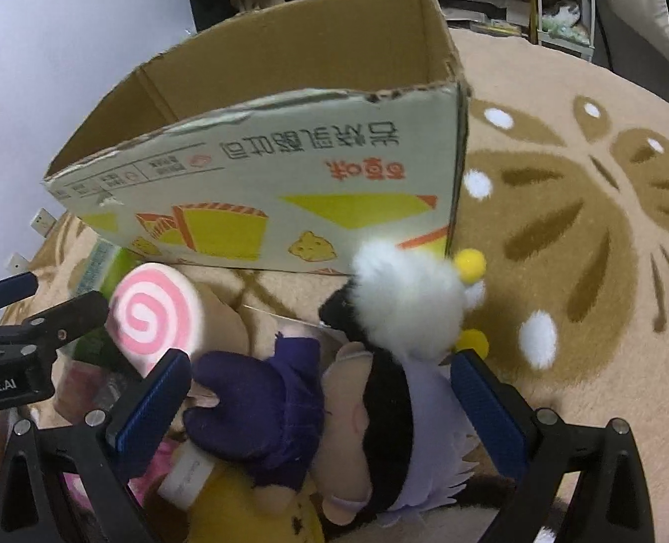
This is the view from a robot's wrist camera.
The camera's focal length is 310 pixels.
Is pixel 554,330 more remote from the camera than pixel 165,60?
1: Yes 2: No
Answer:
2
Give me the range from the camera to pixel 558,190.
1: 291 mm 2: 159 mm
Answer:
2
what is distance of pixel 413,467 to the camera
1: 168 mm 2: 81 mm
Answer:
2
Taking depth into account, what's the distance between pixel 165,60 and pixel 558,190?
1: 1368 mm 2: 655 mm 3: 150 mm 4: 313 mm
Answer:
4
Give the 3D distance separating pixel 413,467 and pixel 376,220.
1: 26 mm 2: 90 mm 3: 48 mm
Answer:
2
Work out how far pixel 517,63 is from the camera's viewpoint.
1: 249 mm 2: 359 mm
Answer:
1
checking depth order, pixel 310,455 or pixel 376,220 nearer the camera?
1: pixel 310,455 2: pixel 376,220
Answer:
1
